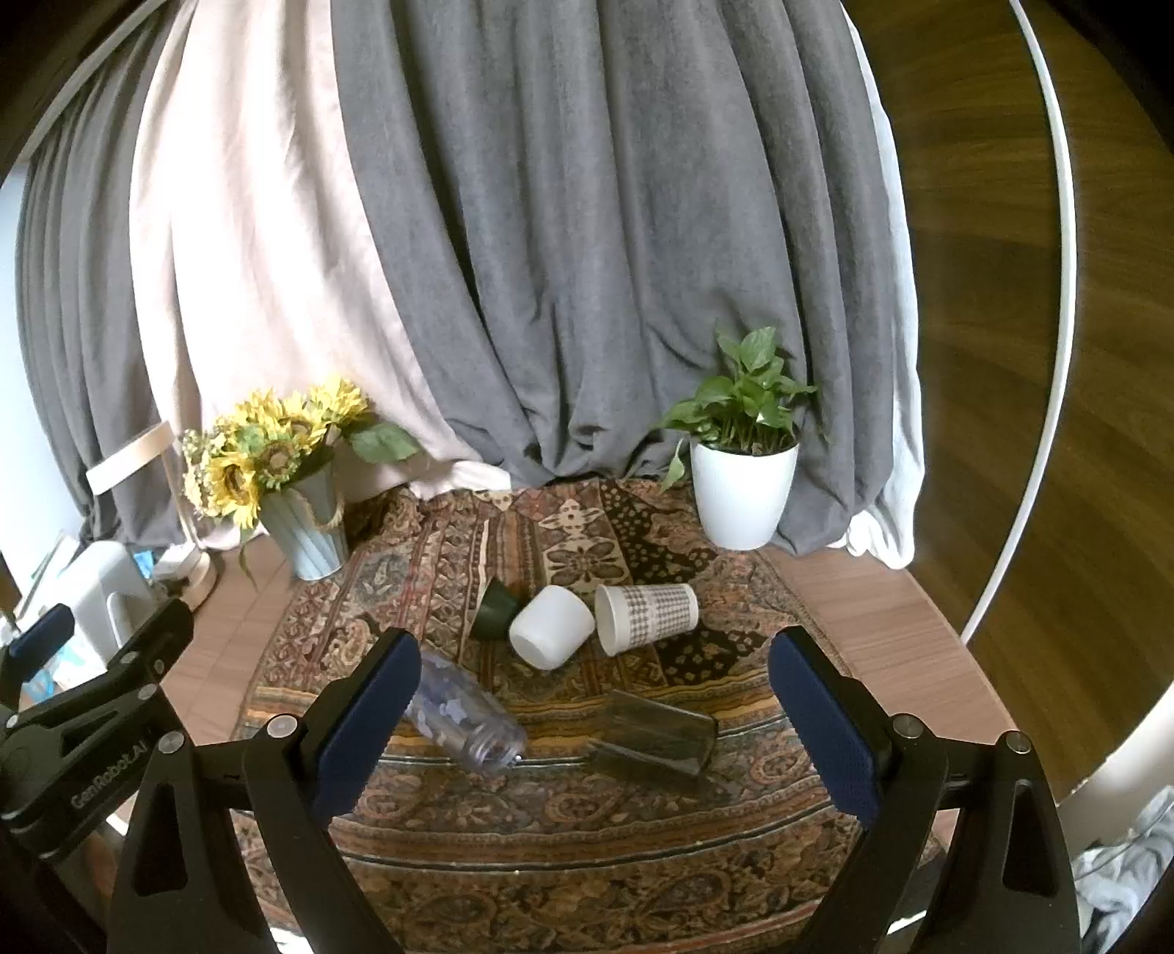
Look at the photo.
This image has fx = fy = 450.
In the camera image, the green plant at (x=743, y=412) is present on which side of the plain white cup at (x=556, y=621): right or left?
Right
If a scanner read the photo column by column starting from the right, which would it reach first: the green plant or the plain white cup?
The green plant
